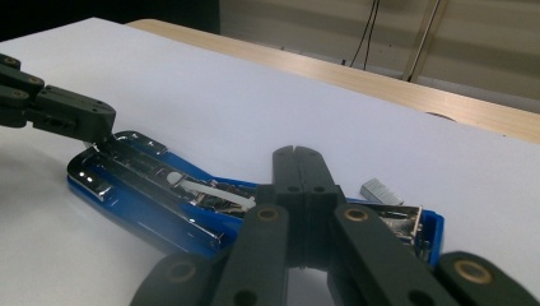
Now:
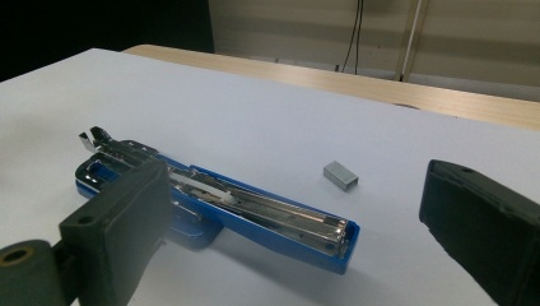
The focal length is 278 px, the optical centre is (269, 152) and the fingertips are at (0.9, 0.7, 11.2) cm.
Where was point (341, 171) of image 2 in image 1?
[383, 192]
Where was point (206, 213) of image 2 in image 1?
[227, 230]
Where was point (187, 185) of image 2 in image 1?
[206, 195]
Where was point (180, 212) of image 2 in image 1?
[195, 231]
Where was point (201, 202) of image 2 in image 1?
[221, 214]
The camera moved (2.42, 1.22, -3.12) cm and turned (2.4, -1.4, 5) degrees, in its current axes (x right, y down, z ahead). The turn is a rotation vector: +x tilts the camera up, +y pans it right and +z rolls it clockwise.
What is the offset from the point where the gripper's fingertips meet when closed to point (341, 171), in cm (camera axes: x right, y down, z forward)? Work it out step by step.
Match in image 1: (383, 192)
Lens distortion: small
Corrected for the turn = (383, 192) rotated by (-2.4, 1.4, -5) degrees = (395, 194)
Shift in x = 395 - 341 = 54 px
Pixels from centre = 395 - 269 = 126 px
Depth = (focal length * move right - pixels from centre * move ahead) / shift = (278 * 2.42 - 126 * (-3.12)) / 54 = (672.76 - (-393.12)) / 54 = 1065.88 / 54 = 19.7 cm
Right of the camera = (x - centre x) * depth / focal length = (341 - 269) * 19.7 / 278 = 5.1 cm
Down from the camera = (y - centre y) * depth / focal length = (171 - 152) * 19.7 / 278 = 1.3 cm
Offset = (right, down, depth) - fingertips = (5.1, 1.3, 19.7) - (0.9, 0.7, 11.2) = (4.2, 0.6, 8.5) cm
If I closed now, would that point be between the fingertips? no
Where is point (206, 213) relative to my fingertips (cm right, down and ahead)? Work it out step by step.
Match in image 1: (227, 230)
Lens distortion: small
Corrected for the turn = (227, 230) rotated by (-2.4, 1.4, -5) degrees = (241, 246)
Shift in x = 241 - 206 = 35 px
Pixels from centre = 241 - 269 = -28 px
Depth = (focal length * move right - pixels from centre * move ahead) / shift = (278 * 2.42 - (-28) * (-3.12)) / 35 = (672.76 - 87.36) / 35 = 585.4 / 35 = 16.7 cm
Right of the camera = (x - centre x) * depth / focal length = (206 - 269) * 16.7 / 278 = -3.8 cm
Down from the camera = (y - centre y) * depth / focal length = (213 - 152) * 16.7 / 278 = 3.7 cm
Offset = (right, down, depth) - fingertips = (-3.8, 3.7, 16.7) - (0.9, 0.7, 11.2) = (-4.7, 3.0, 5.5) cm
If I closed now, would that point be between the fingertips? no
